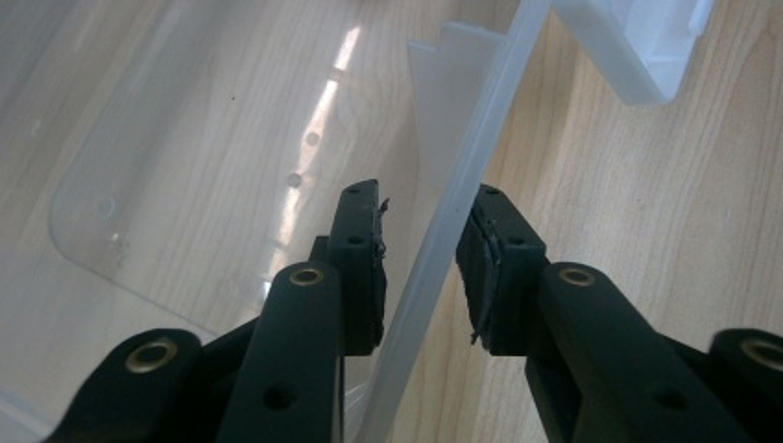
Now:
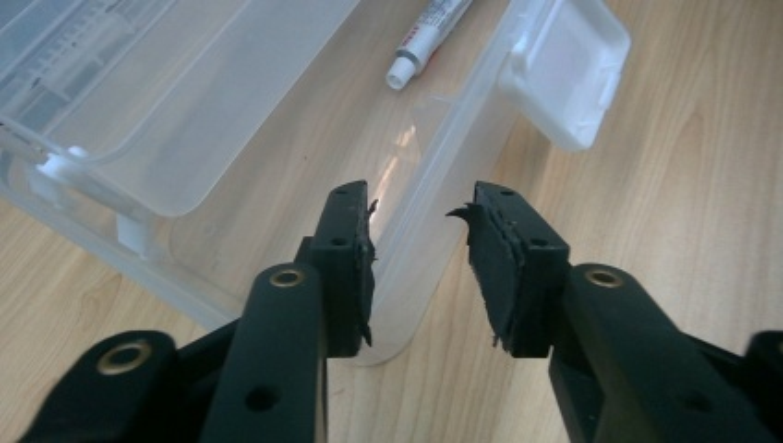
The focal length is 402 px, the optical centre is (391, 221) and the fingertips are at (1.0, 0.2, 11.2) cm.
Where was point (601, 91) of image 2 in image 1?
[691, 7]
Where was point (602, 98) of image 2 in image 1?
[694, 18]
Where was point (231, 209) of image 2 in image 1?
[133, 177]
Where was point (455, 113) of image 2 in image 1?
[504, 57]
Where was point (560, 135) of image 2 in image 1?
[631, 81]
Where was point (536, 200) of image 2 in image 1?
[556, 158]
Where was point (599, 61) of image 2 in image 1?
out of view
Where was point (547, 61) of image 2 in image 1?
out of view
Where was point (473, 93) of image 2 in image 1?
[530, 18]
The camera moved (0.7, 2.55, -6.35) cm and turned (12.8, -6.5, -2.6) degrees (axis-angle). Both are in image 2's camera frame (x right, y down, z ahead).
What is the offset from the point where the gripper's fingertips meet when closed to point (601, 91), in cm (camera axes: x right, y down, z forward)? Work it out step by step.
In image 1: (691, 7)
Lens distortion: small
With the camera's turn undone = (691, 7) rotated by (-12.8, 6.5, 2.6) degrees = (745, 112)
Parallax in x = 745 - 601 = 144 px
Pixels from centre = 745 - 391 = 354 px
Depth = (focal length * move right - pixels from centre * move ahead) / parallax = (402 * 0.7 - 354 * (-6.35)) / 144 = (281.4 - (-2247.9)) / 144 = 2529.3 / 144 = 17.6 cm
Right of the camera = (x - centre x) * depth / focal length = (601 - 391) * 17.6 / 402 = 9.2 cm
Down from the camera = (y - centre y) * depth / focal length = (91 - 221) * 17.6 / 402 = -5.7 cm
Offset = (right, down, depth) - fingertips = (9.2, -5.7, 17.6) - (1.0, 0.2, 11.2) = (8.2, -5.9, 6.4) cm
Between the fingers? no
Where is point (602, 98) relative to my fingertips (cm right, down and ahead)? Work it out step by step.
In image 1: (694, 18)
Lens distortion: small
With the camera's turn undone = (694, 18) rotated by (-12.8, 6.5, 2.6) degrees = (750, 122)
Parallax in x = 750 - 602 = 148 px
Pixels from centre = 750 - 391 = 359 px
Depth = (focal length * move right - pixels from centre * move ahead) / parallax = (402 * 0.7 - 359 * (-6.35)) / 148 = (281.4 - (-2279.65)) / 148 = 2561.05 / 148 = 17.3 cm
Right of the camera ≈ 9.2 cm
Down from the camera ≈ -5.4 cm
Offset = (right, down, depth) - fingertips = (9.2, -5.4, 17.3) - (1.0, 0.2, 11.2) = (8.2, -5.6, 6.1) cm
Between the fingers? no
